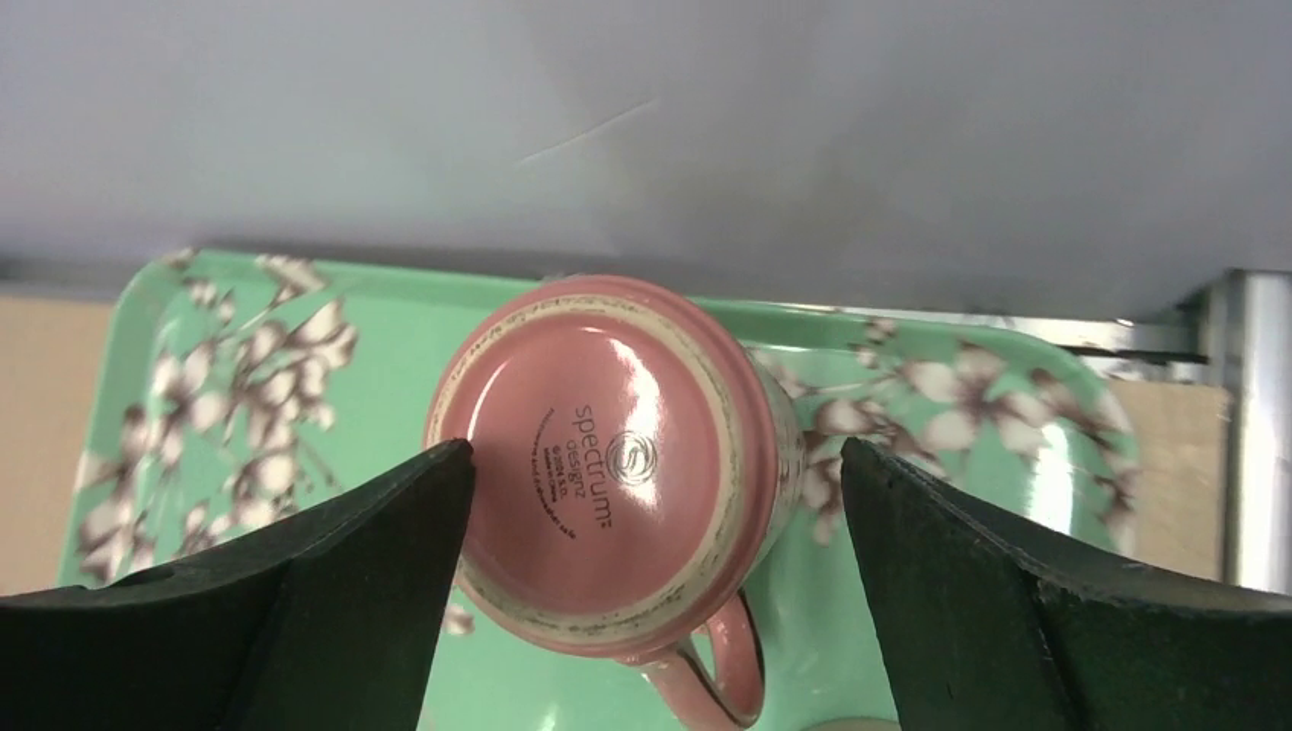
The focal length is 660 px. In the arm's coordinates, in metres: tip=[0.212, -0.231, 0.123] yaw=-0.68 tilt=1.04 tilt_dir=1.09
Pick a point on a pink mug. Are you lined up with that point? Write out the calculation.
Pink mug: pixel (619, 457)
Where the gripper would land if lowered straight down: (649, 491)
Offset right in the picture ~ -0.001 m
Offset up in the picture ~ 0.007 m
Picture right, in the arm's axes = (cos(yaw), sin(yaw)) = (cos(-0.68), sin(-0.68)) = (0.778, -0.629)
Picture up, in the arm's axes = (-sin(yaw), cos(yaw)) = (0.629, 0.778)
Move = offset right * picture right + offset up * picture up = -0.001 * (0.778, -0.629) + 0.007 * (0.629, 0.778) = (0.004, 0.006) m
Goal = tip + move = (0.212, -0.231) + (0.004, 0.006) = (0.216, -0.225) m
Distance to move = sqrt(0.004**2 + 0.006**2) = 0.007 m
Lined up (within 0.02 m)? 0.007 < 0.02, so yes
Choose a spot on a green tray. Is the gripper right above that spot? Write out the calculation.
Green tray: pixel (183, 351)
Where the gripper would land if lowered straight down: (649, 491)
Offset right in the picture ~ -0.282 m
Offset up in the picture ~ 0.073 m
Picture right, in the arm's axes = (cos(yaw), sin(yaw)) = (cos(-0.68), sin(-0.68)) = (0.778, -0.629)
Picture up, in the arm's axes = (-sin(yaw), cos(yaw)) = (0.629, 0.778)
Move = offset right * picture right + offset up * picture up = -0.282 * (0.778, -0.629) + 0.073 * (0.629, 0.778) = (-0.173, 0.234) m
Goal = tip + move = (0.212, -0.231) + (-0.173, 0.234) = (0.039, 0.003) m
Distance to move = sqrt((-0.173)**2 + 0.234**2) = 0.291 m
Lined up (within 0.02 m)? 0.291 >= 0.02, so no
